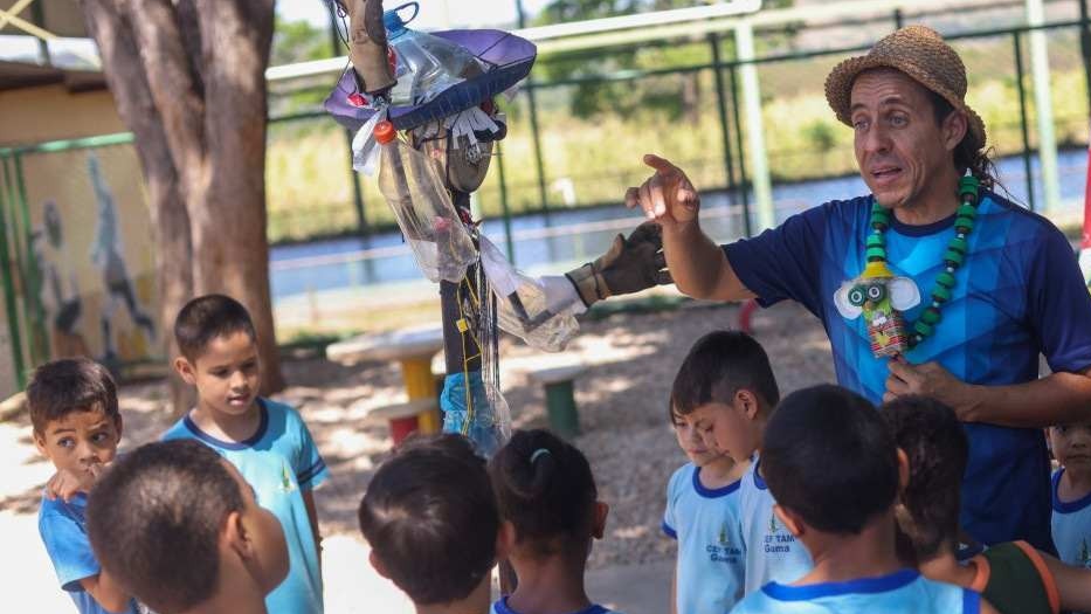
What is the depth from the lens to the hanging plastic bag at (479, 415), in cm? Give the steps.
Opposite edges: (479, 371), (479, 452)
Actual span across the line of sight: about 15.9 cm
Apparent span = 452 - 371 = 81 px
Focal length: about 1590 px
Distance = focal length * actual span / apparent span = 1590 * 15.9 / 81 = 312.1 cm
